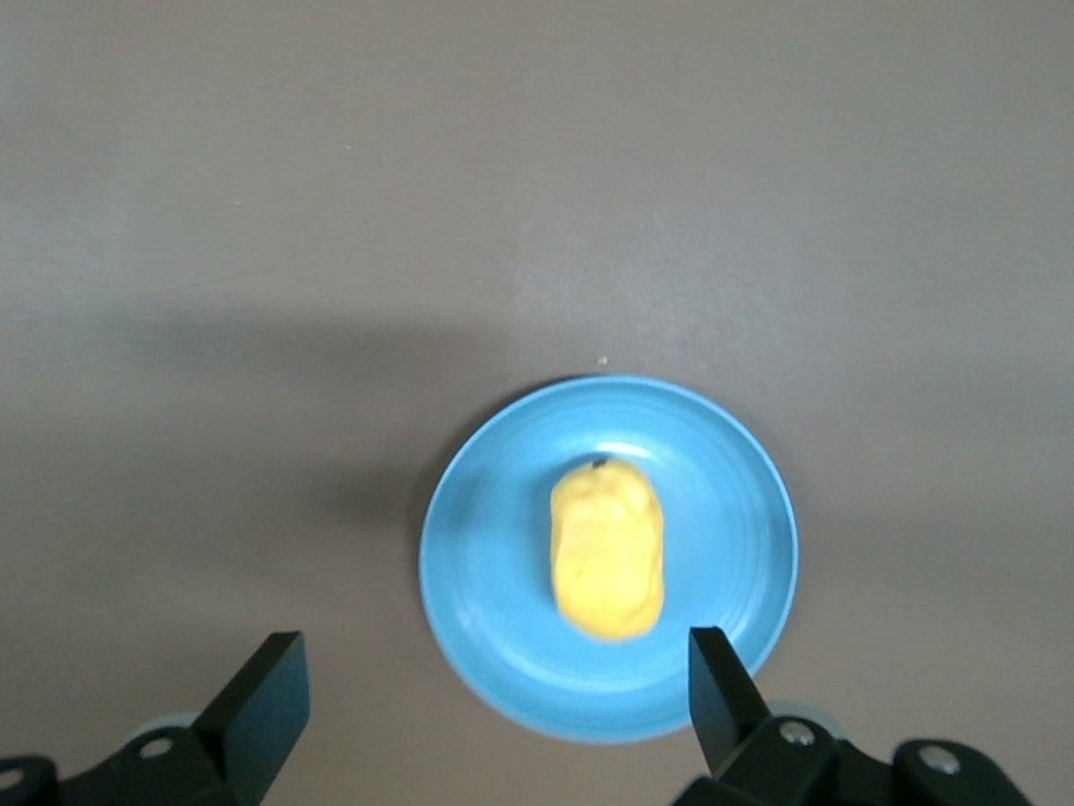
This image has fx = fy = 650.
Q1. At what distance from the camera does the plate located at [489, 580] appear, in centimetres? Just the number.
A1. 34.5

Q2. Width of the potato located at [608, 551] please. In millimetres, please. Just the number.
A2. 54

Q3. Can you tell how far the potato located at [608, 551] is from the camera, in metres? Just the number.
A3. 0.304

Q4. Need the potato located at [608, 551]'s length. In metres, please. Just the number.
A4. 0.087

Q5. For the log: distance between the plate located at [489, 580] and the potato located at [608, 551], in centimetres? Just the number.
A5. 7.6

